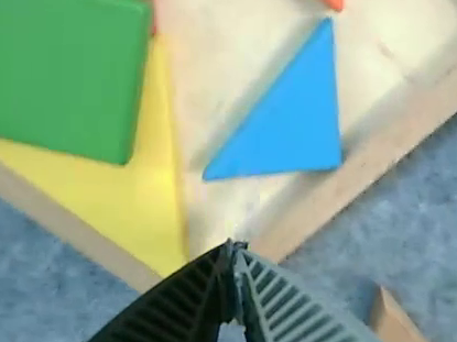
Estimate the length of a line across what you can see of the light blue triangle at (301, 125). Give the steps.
True span ≈ 2.3 cm
Edge pixels: (263, 95), (340, 157)
Span in pixels = √((340 - 263)² + (157 - 95)²) = 99 px
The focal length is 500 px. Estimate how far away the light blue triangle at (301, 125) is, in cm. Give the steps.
Distance from the camera = focal length × true span / span in pixels = 500 × 2.3 / 99 = 11.6 cm
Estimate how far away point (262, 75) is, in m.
0.116
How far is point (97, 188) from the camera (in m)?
0.121
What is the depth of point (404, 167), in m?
0.128
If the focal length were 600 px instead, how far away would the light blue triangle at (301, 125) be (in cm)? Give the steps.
Distance from the camera = focal length × true span / span in pixels = 600 × 2.3 / 99 = 13.9 cm
